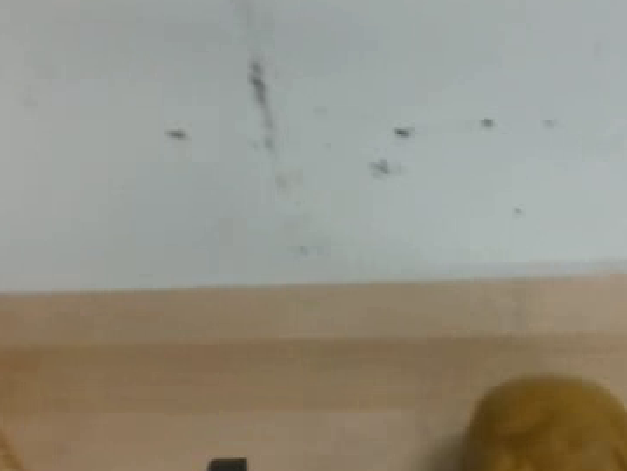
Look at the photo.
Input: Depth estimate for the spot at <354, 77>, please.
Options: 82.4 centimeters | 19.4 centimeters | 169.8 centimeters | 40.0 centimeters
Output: 40.0 centimeters
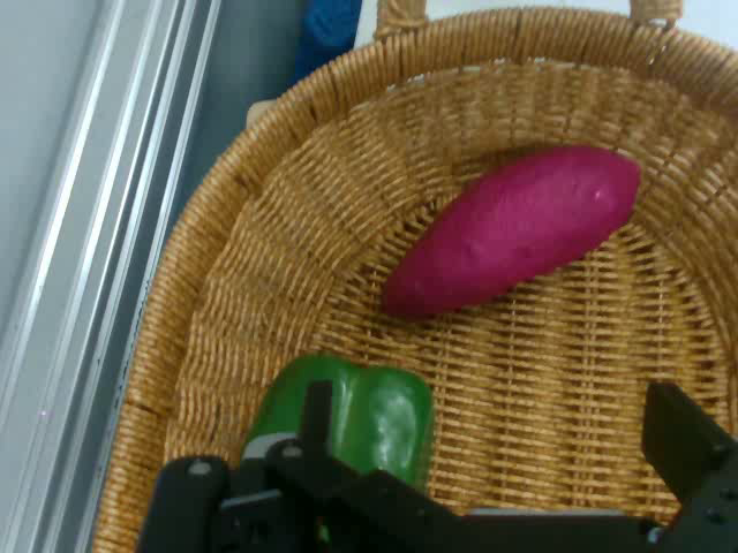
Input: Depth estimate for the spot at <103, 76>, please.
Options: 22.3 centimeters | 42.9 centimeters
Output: 42.9 centimeters
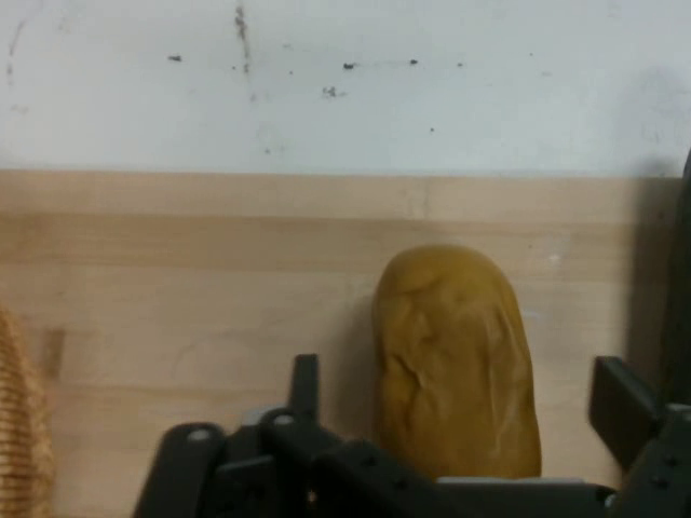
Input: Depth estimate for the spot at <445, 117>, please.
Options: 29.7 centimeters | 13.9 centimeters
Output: 29.7 centimeters
